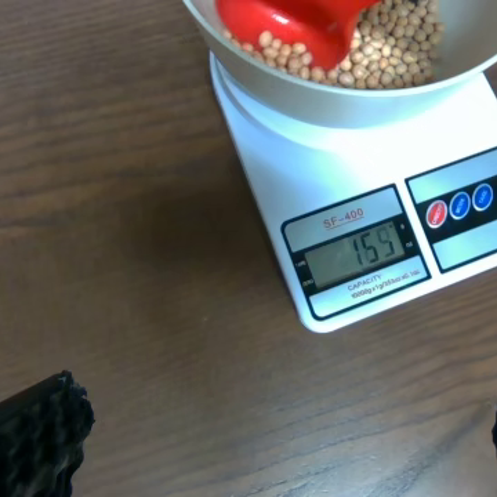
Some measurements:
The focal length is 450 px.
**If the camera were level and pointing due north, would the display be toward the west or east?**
east

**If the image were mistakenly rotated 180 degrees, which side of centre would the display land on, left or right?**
left

